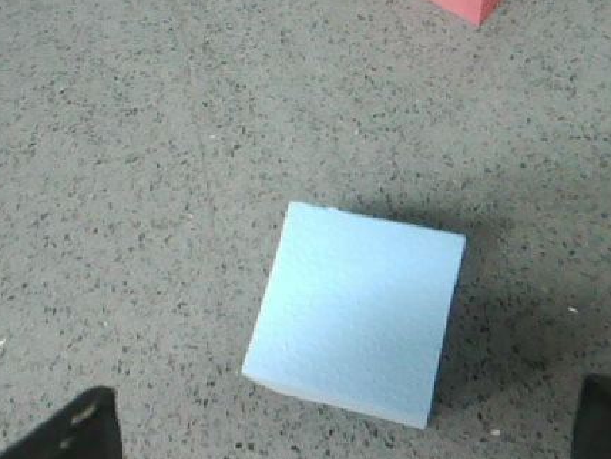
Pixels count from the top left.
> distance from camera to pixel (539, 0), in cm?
I'd estimate 31.5 centimetres.
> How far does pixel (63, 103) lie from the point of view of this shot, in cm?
Roughly 33.2 centimetres from the viewpoint.
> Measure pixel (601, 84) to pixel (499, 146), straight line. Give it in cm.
I get 5.2 centimetres.
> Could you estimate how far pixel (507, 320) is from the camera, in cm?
I'd estimate 27.2 centimetres.
